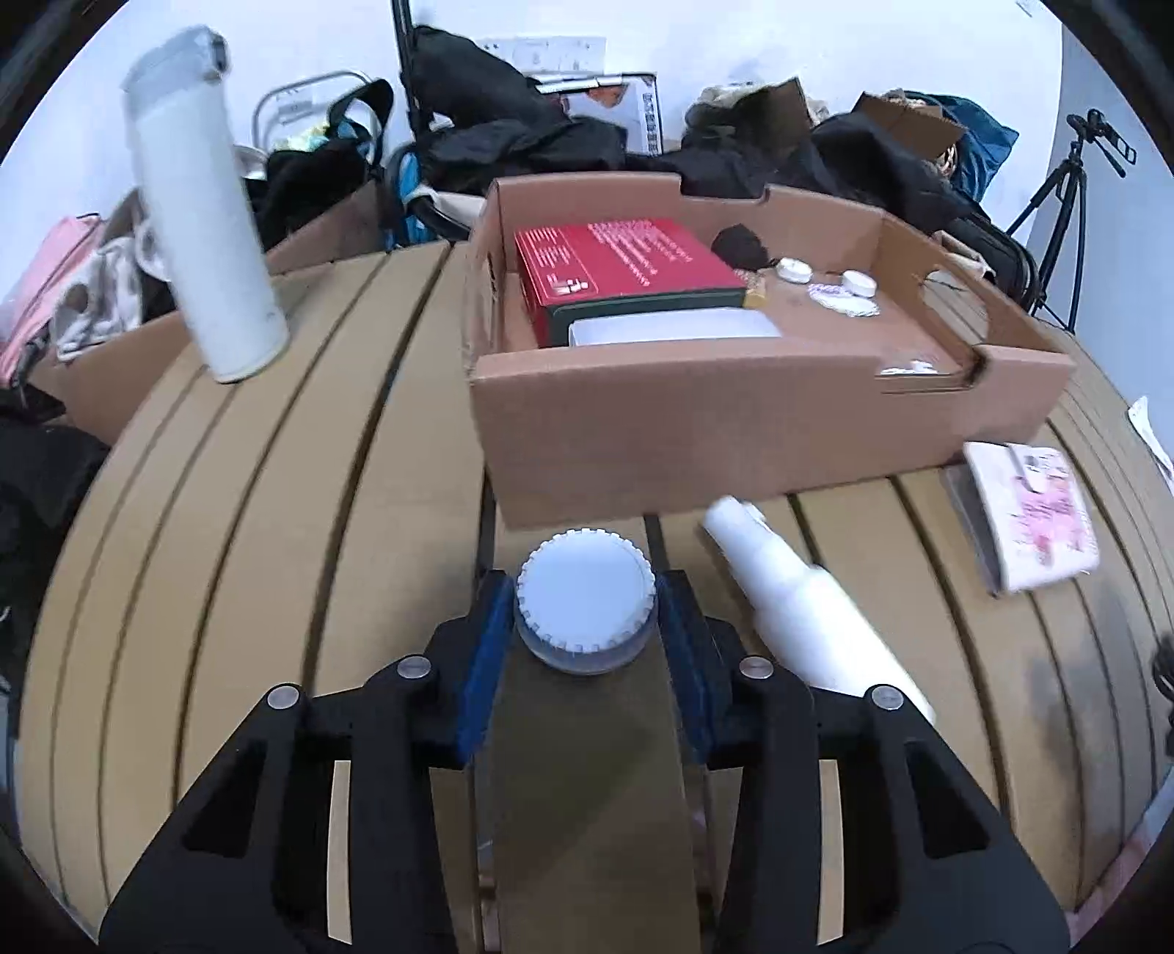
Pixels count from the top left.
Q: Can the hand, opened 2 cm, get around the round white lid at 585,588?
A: No.
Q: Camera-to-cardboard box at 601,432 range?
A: 12.0 cm.
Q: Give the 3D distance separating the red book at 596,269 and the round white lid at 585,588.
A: 15.8 cm.
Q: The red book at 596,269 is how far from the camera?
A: 20.6 cm.
